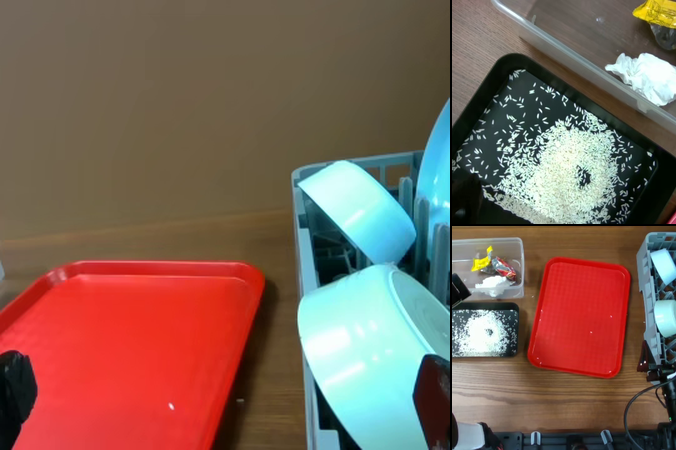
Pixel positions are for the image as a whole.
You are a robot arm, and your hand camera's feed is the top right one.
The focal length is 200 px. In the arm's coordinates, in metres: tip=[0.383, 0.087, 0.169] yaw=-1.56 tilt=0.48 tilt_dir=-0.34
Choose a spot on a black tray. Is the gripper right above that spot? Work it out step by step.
Black tray: pixel (462, 140)
Spot straight below the gripper: (556, 137)
Gap right in the picture ≈ -0.115 m
Gap up in the picture ≈ -0.003 m
Picture right, in the arm's axes = (cos(yaw), sin(yaw)) = (cos(-1.56), sin(-1.56)) = (0.011, -1.000)
Picture up, in the arm's axes = (-sin(yaw), cos(yaw)) = (1.000, 0.011)
Move = gap right * picture right + gap up * picture up = -0.115 * (0.011, -1.000) + (-0.003) * (1.000, 0.011) = (-0.004, 0.115) m
Goal = tip + move = (0.383, 0.087) + (-0.004, 0.115) = (0.379, 0.202) m
Length of the move = sqrt((-0.004)^2 + 0.115^2) = 0.115 m
Lined up (within 0.02 m)? 0.115 >= 0.02, so no
